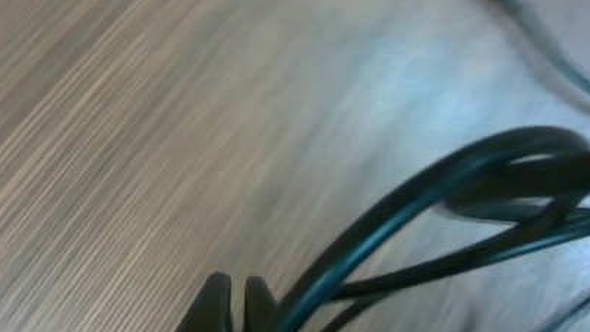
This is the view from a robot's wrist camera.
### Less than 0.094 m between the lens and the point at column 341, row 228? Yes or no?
no

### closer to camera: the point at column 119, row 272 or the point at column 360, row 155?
the point at column 119, row 272

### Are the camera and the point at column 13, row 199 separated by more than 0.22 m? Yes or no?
no

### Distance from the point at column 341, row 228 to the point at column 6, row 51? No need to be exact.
approx. 0.15 m

